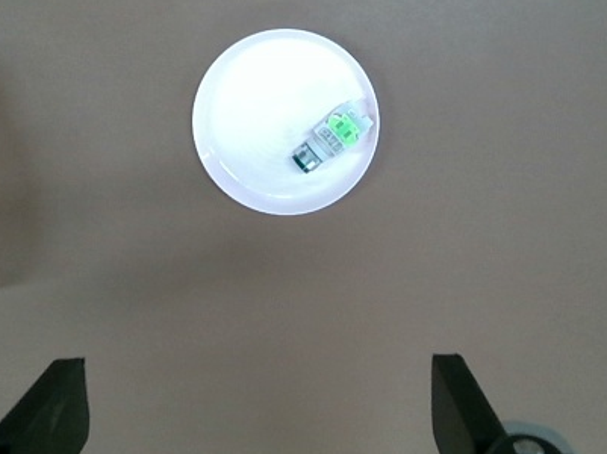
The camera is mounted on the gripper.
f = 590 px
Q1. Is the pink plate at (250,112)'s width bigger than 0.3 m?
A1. No.

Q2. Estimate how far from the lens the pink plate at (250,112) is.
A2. Around 0.587 m.

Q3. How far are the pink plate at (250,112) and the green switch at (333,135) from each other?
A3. Around 0.087 m.

